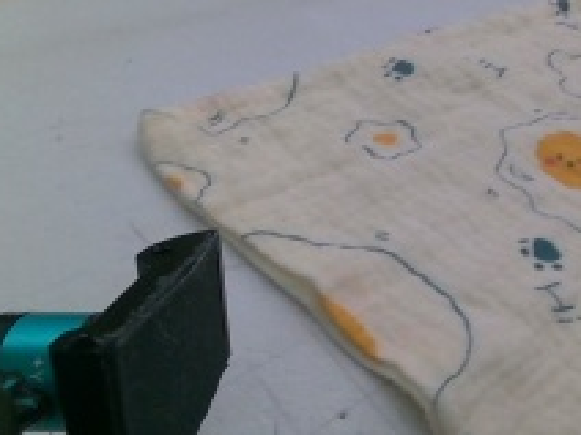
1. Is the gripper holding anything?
No, the gripper doesn't appear to be holding anything.
2. What's farther from the viewpoint: pixel x=89, y=160 or pixel x=132, y=80?
pixel x=132, y=80
3. Estimate the distance between the camera and the cloth seen at x=571, y=250.
roughly 192 mm
4. Report the depth value at pixel x=382, y=433.
roughly 145 mm
5. Check: pixel x=275, y=72 nearer than 580 mm to camera?
yep
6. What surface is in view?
A plain, light-coloured flat surface
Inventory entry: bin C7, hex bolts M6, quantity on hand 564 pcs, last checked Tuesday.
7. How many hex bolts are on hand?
There are 564 pcs of hex bolts on hand.
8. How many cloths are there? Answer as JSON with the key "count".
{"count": 1}
